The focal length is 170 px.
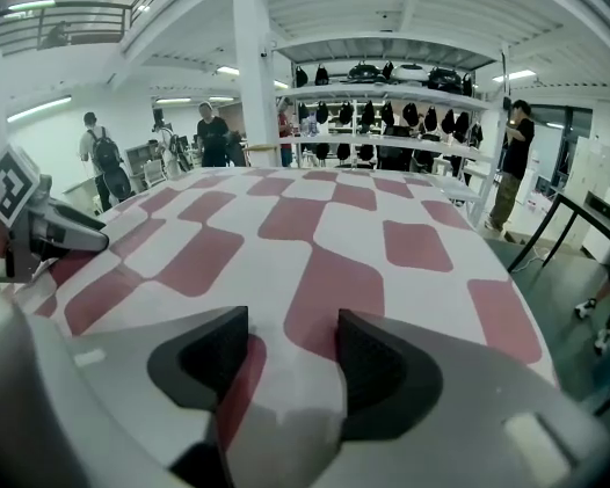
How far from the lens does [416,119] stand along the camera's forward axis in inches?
52.85

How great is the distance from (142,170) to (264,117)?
3776 millimetres

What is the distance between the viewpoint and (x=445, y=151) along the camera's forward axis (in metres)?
1.073

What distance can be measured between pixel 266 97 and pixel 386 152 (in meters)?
1.511

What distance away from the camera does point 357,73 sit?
3.263ft

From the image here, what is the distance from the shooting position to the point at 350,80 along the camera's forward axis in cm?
99.8

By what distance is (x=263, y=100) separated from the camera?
114.1 centimetres

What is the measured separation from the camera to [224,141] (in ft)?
6.605

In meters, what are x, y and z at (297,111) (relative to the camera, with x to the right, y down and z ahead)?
(-0.071, -1.486, 1.653)

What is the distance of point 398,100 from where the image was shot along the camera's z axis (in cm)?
125.1

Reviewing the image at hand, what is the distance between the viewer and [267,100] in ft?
3.815

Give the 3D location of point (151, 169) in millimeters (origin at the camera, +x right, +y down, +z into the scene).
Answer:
(-3279, -1520, 2754)

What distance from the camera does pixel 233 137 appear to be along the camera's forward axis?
79.33 inches

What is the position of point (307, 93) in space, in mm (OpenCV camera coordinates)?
(39, -1248, 1155)
